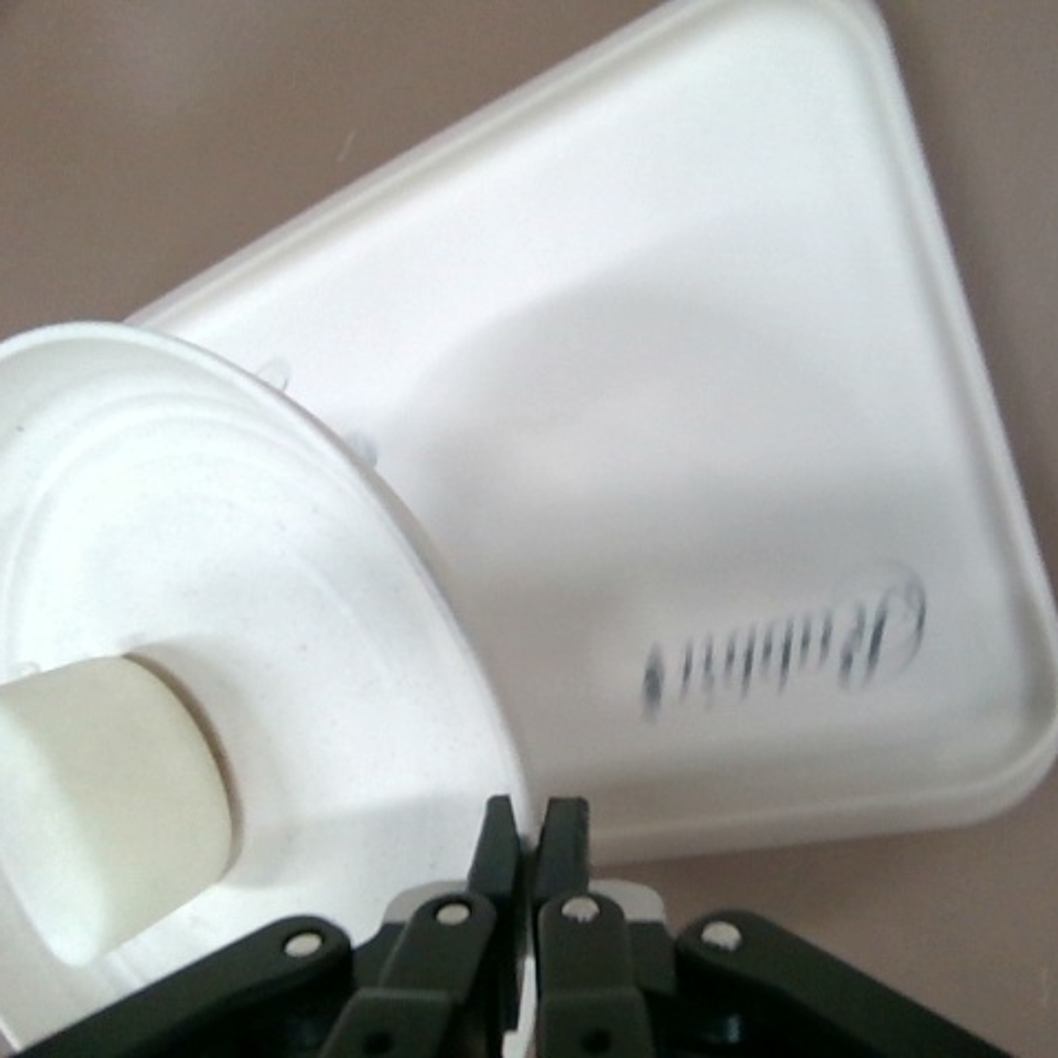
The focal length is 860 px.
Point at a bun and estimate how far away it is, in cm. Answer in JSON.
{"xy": [95, 799], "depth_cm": 19.3}
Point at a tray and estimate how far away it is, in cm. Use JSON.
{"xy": [719, 466], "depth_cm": 24.6}
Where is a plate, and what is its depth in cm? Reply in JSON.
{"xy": [148, 549], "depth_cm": 20.4}
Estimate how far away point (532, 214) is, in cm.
26.0
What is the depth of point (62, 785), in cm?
19.0
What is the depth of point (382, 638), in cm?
17.9
